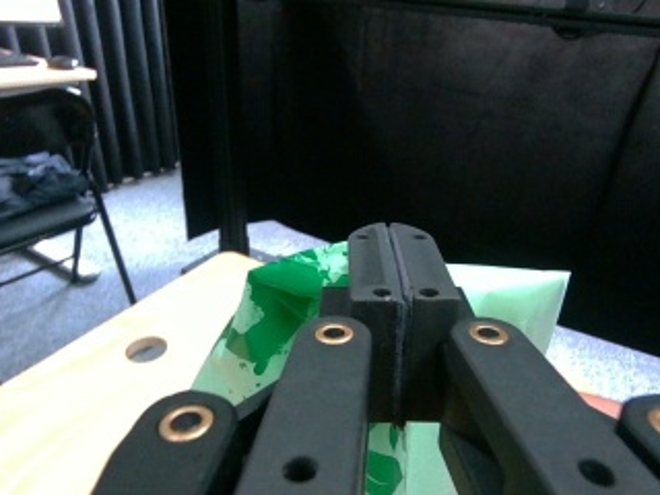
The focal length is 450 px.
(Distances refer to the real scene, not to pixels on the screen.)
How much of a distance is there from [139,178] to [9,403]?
220.9 cm

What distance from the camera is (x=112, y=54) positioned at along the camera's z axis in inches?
84.73

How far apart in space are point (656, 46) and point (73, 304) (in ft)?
6.001

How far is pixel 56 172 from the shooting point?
125.9 centimetres

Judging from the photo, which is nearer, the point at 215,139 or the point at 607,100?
the point at 607,100

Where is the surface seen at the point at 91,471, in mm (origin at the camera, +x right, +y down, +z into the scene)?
(-222, 209, 421)

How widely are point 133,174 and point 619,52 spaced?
226.0 centimetres

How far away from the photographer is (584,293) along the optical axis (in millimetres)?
1252

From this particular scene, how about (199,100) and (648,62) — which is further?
(199,100)

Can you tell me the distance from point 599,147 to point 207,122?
1.150 m

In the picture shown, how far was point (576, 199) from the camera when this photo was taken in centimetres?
116.7

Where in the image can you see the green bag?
[283,300]

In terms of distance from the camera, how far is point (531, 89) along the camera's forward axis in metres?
1.143

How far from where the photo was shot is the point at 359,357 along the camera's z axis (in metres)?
0.067

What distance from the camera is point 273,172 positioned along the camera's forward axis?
5.526ft

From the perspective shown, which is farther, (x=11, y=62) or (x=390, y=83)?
(x=11, y=62)

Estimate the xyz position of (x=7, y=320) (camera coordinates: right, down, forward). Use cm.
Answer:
(-104.1, 23.7, 146.1)

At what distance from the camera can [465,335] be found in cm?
7.3
